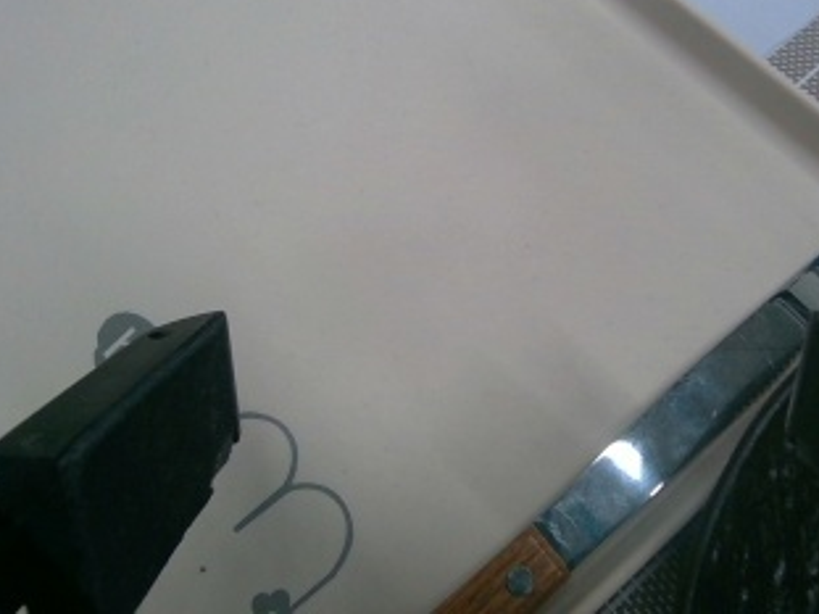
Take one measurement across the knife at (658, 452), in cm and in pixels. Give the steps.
Physical span ≈ 1.5 cm
Edges: (633, 425), (678, 473)
Span in the image = sqrt((678 - 633)^2 + (473 - 425)^2) = 66 px
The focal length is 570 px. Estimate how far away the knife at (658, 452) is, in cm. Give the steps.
Distance from the camera = focal length * physical span / span in the image = 570 * 1.5 / 66 = 13.0 cm
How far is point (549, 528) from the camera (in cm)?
13.2
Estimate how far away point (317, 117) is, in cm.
17.0
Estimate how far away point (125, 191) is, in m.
0.165
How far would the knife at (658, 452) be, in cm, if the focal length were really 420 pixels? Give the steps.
Distance from the camera = focal length * physical span / span in the image = 420 * 1.5 / 66 = 9.5 cm
